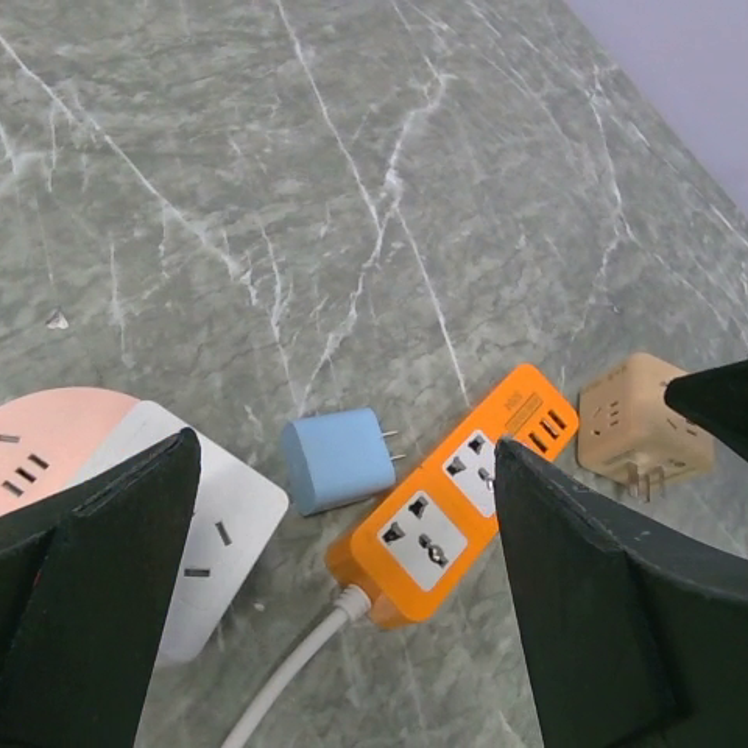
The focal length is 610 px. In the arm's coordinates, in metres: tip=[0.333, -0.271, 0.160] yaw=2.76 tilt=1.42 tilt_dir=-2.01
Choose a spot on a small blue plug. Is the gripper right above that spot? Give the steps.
Small blue plug: at (337, 462)
Spot straight below the gripper: (282, 514)
Error right in the picture ~ 0.038 m
Error up in the picture ~ 0.047 m
Picture right, in the arm's axes = (cos(yaw), sin(yaw)) = (cos(2.76), sin(2.76)) = (-0.928, 0.372)
Picture up, in the arm's axes = (-sin(yaw), cos(yaw)) = (-0.372, -0.928)
Move = error right * picture right + error up * picture up = 0.038 * (-0.928, 0.372) + 0.047 * (-0.372, -0.928) = (-0.053, -0.029) m
Target = tip + move = (0.333, -0.271) + (-0.053, -0.029) = (0.280, -0.300) m
Distance to move = sqrt((-0.053)**2 + (-0.029)**2) = 0.060 m
Lined up (within 0.02 m)? 0.060 >= 0.02, so no
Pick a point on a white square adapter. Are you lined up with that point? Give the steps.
White square adapter: at (208, 522)
Spot straight below the gripper: (282, 514)
Error right in the picture ~ -0.022 m
Error up in the picture ~ -0.006 m
Picture right, in the arm's axes = (cos(yaw), sin(yaw)) = (cos(2.76), sin(2.76)) = (-0.928, 0.372)
Picture up, in the arm's axes = (-sin(yaw), cos(yaw)) = (-0.372, -0.928)
Move = error right * picture right + error up * picture up = -0.022 * (-0.928, 0.372) + (-0.006) * (-0.372, -0.928) = (0.023, -0.003) m
Target = tip + move = (0.333, -0.271) + (0.023, -0.003) = (0.356, -0.274) m
Distance to move = sqrt(0.023**2 + (-0.003)**2) = 0.023 m
Lined up (within 0.02 m)? 0.023 >= 0.02, so no
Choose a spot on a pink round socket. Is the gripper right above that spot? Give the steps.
Pink round socket: at (21, 460)
Spot straight below the gripper: (282, 514)
Error right in the picture ~ -0.086 m
Error up in the picture ~ 0.025 m
Picture right, in the arm's axes = (cos(yaw), sin(yaw)) = (cos(2.76), sin(2.76)) = (-0.928, 0.372)
Picture up, in the arm's axes = (-sin(yaw), cos(yaw)) = (-0.372, -0.928)
Move = error right * picture right + error up * picture up = -0.086 * (-0.928, 0.372) + 0.025 * (-0.372, -0.928) = (0.071, -0.055) m
Target = tip + move = (0.333, -0.271) + (0.071, -0.055) = (0.404, -0.326) m
Distance to move = sqrt(0.071**2 + (-0.055)**2) = 0.090 m
Lined up (within 0.02 m)? 0.090 >= 0.02, so no
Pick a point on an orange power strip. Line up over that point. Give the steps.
Orange power strip: at (472, 491)
Spot straight below the gripper: (282, 514)
Error right in the picture ~ 0.107 m
Error up in the picture ~ 0.042 m
Picture right, in the arm's axes = (cos(yaw), sin(yaw)) = (cos(2.76), sin(2.76)) = (-0.928, 0.372)
Picture up, in the arm's axes = (-sin(yaw), cos(yaw)) = (-0.372, -0.928)
Move = error right * picture right + error up * picture up = 0.107 * (-0.928, 0.372) + 0.042 * (-0.372, -0.928) = (-0.115, 0.001) m
Target = tip + move = (0.333, -0.271) + (-0.115, 0.001) = (0.218, -0.270) m
Distance to move = sqrt((-0.115)**2 + 0.001**2) = 0.115 m
Lined up before moving (within 0.02 m)? 0.115 >= 0.02, so no
